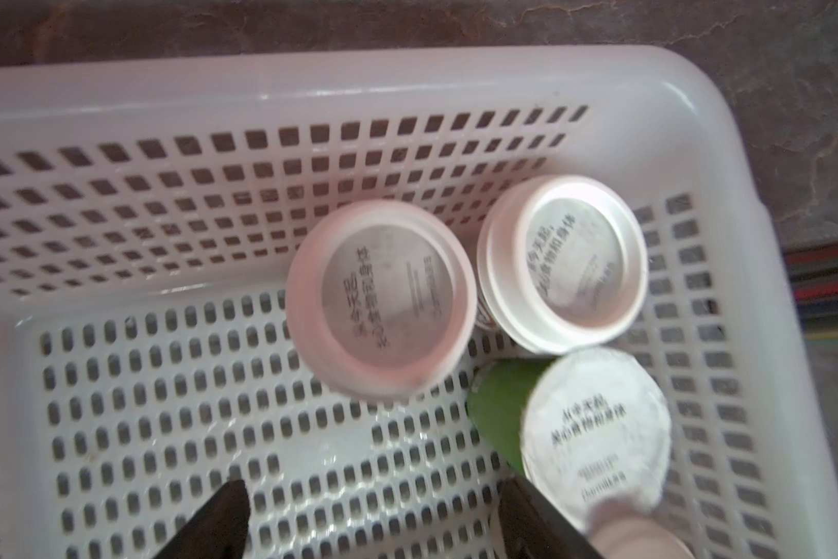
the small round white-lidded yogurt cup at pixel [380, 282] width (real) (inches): 3
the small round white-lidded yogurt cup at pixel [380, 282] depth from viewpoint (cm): 13
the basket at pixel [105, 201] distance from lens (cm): 12
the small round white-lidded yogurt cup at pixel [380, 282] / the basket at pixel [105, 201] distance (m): 0.10
